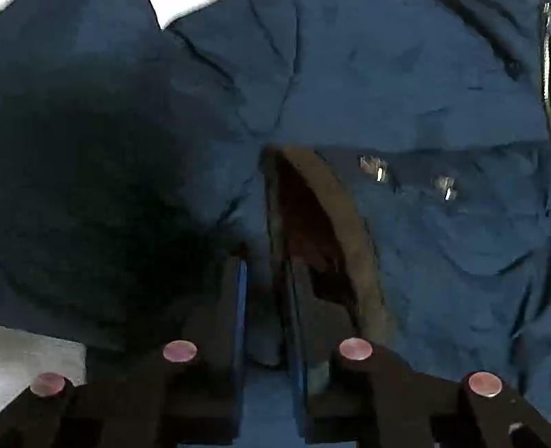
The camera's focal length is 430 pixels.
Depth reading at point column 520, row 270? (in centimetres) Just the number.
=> 19.4
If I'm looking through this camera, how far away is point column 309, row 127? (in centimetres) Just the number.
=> 20.8
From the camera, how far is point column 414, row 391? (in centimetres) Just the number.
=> 6.7
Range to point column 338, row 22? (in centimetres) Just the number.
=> 24.0
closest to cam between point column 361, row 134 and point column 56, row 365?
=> point column 56, row 365
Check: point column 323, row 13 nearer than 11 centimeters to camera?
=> no
